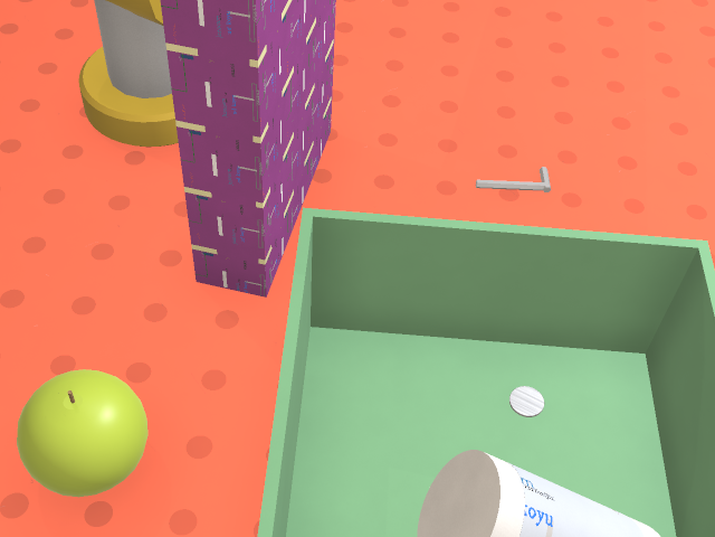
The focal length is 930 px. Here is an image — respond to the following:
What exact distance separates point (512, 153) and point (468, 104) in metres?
0.07

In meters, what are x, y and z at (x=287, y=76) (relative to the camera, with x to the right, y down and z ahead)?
(-0.046, -0.126, 0.610)

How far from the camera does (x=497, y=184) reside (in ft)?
2.56

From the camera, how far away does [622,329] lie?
65.6 centimetres

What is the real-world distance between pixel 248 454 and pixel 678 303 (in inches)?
11.90

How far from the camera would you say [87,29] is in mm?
895

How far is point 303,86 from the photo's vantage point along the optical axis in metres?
0.67

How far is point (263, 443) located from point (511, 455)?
0.542 feet

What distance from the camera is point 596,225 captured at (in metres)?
0.76

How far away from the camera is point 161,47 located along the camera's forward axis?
2.455ft

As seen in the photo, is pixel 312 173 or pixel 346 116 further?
pixel 346 116

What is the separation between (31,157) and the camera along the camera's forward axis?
779 mm

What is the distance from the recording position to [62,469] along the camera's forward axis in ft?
1.77

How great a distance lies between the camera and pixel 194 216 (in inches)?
25.36

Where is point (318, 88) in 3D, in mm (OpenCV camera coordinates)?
(-30, -140, 724)

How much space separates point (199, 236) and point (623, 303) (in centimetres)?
30.0

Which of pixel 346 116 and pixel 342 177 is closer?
pixel 342 177

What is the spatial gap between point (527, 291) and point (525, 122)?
26.0 centimetres

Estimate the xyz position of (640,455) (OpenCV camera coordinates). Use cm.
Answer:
(19.0, 12.6, 62.2)

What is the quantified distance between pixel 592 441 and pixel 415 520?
0.14 meters
